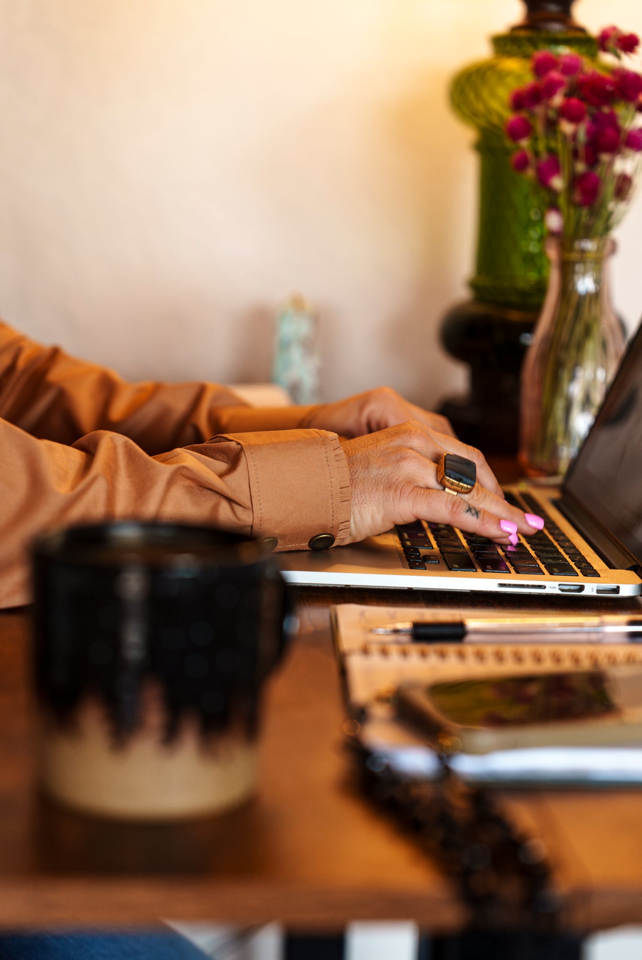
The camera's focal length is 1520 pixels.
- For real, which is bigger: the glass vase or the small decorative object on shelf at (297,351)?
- The glass vase
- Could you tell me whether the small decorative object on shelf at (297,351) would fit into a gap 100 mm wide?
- Yes
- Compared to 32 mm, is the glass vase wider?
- Yes
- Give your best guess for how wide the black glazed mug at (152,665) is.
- 89 mm
